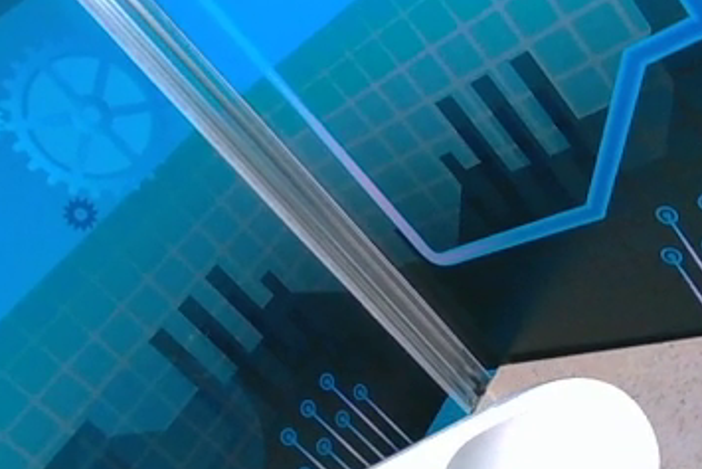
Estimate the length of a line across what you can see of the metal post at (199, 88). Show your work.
Physical size ≈ 5.4 cm
Edge pixels: (179, 107), (219, 71)
Size in pixels = √((219 − 179)² + (107 − 71)²) = 54 px
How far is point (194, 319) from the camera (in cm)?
75.4
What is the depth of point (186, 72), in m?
0.773
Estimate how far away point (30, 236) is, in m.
0.680
